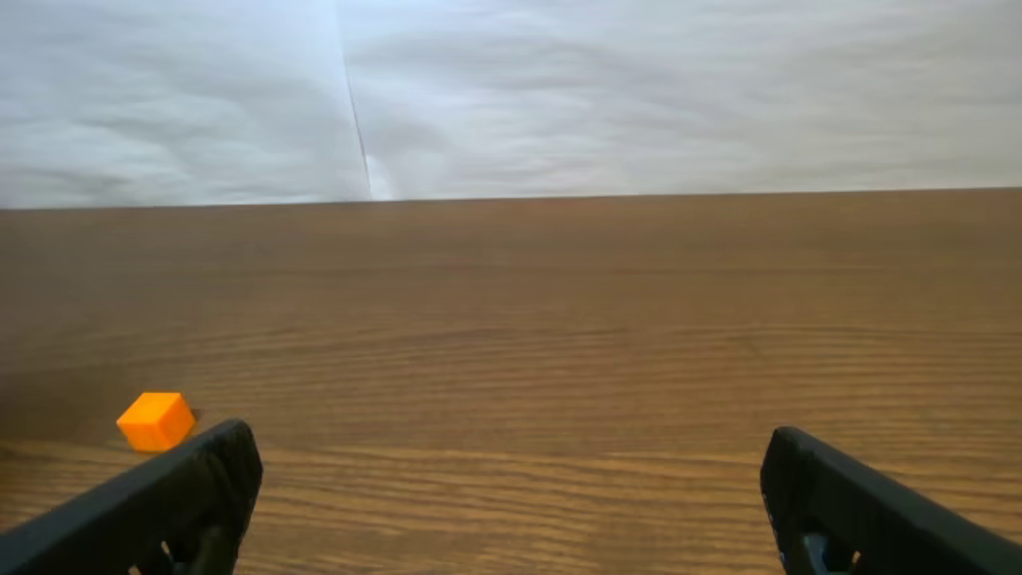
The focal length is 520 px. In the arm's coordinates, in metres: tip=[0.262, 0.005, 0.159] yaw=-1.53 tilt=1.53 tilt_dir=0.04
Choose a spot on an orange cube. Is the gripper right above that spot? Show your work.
Orange cube: pixel (157, 420)
Spot straight below the gripper: below the picture
Error right in the picture: about -0.228 m
Error up in the picture: about 0.159 m
Picture right, in the arm's axes = (cos(yaw), sin(yaw)) = (cos(-1.53), sin(-1.53)) = (0.041, -0.999)
Picture up, in the arm's axes = (-sin(yaw), cos(yaw)) = (0.999, 0.041)
Move = error right * picture right + error up * picture up = -0.228 * (0.041, -0.999) + 0.159 * (0.999, 0.041) = (0.149, 0.234) m
Target = tip + move = (0.262, 0.005) + (0.149, 0.234) = (0.411, 0.239) m
Distance to move = sqrt(0.149^2 + 0.234^2) = 0.277 m
Lined up (within 0.02 m)? 0.277 >= 0.02, so no
